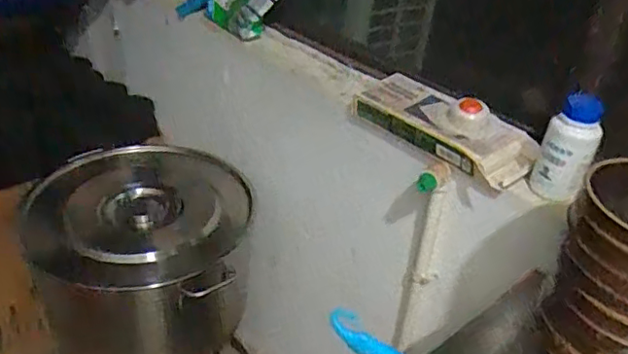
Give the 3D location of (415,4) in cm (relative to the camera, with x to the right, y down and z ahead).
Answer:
(28.3, -48.1, 163.7)

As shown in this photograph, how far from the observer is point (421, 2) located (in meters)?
1.651

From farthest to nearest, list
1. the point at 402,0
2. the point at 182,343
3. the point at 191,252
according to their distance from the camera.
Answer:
the point at 402,0, the point at 182,343, the point at 191,252

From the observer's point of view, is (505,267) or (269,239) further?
(269,239)

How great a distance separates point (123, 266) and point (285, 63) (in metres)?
0.498

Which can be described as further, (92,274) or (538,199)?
(92,274)

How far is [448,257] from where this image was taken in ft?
3.257

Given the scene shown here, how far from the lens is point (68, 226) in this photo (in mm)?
1201

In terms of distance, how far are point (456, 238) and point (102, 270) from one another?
654 mm

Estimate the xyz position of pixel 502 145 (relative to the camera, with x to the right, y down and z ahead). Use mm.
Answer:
(287, -48, 894)

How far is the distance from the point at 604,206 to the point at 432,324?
510 mm

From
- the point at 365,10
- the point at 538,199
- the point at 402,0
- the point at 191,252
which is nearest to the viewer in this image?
the point at 538,199

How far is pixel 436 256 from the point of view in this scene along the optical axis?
1000mm

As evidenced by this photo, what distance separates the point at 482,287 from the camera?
0.979 m

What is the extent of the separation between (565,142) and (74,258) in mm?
881

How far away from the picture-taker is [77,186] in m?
1.193

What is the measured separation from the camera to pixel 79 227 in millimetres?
1212

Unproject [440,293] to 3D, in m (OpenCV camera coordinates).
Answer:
(0.222, 0.204, 1.029)

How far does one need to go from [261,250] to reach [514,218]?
2.107ft

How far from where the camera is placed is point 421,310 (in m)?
1.054

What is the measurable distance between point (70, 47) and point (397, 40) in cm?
92.6

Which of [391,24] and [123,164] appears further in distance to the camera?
[391,24]

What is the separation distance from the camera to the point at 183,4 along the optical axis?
1468mm
